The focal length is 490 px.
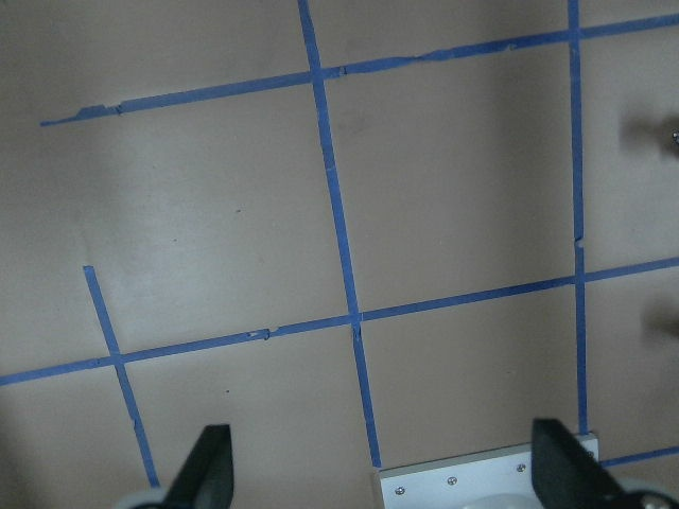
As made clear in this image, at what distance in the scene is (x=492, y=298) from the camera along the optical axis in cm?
51.5

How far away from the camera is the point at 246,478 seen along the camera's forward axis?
553 mm

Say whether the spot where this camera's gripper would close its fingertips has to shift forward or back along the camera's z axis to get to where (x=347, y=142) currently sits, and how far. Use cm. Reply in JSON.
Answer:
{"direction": "forward", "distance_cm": 30.3}

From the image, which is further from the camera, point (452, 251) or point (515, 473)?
point (515, 473)

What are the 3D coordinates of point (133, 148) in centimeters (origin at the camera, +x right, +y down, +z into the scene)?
(-19.1, -9.7, 45.2)

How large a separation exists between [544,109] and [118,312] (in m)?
0.46

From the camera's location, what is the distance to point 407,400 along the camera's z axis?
0.54 meters

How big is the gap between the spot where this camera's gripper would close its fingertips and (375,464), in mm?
440

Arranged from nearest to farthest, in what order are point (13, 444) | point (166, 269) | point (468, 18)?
point (468, 18)
point (166, 269)
point (13, 444)

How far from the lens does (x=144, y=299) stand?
1.607ft

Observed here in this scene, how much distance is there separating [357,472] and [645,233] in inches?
15.90

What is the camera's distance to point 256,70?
441mm

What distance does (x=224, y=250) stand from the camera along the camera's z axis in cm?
48.2

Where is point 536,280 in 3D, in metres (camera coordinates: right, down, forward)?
(0.202, 0.027, 0.513)

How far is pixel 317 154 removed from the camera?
464 millimetres

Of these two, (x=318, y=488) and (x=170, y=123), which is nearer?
(x=170, y=123)

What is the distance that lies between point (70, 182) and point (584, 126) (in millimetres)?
488

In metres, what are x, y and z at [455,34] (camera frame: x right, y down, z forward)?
(0.103, -0.198, 0.444)

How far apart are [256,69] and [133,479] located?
454 mm

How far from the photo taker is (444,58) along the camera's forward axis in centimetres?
44.9

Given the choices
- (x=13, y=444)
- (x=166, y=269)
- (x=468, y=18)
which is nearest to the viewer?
(x=468, y=18)

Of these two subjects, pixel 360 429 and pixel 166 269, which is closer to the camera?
pixel 166 269

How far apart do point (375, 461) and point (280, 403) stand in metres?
0.13

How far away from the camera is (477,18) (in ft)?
1.45

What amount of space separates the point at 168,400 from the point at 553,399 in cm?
42.2

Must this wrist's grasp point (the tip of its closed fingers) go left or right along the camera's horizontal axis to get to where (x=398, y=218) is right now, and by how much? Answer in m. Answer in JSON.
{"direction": "right", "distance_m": 0.044}

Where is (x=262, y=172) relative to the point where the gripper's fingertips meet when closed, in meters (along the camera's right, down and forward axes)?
(-0.086, -0.135, 0.305)
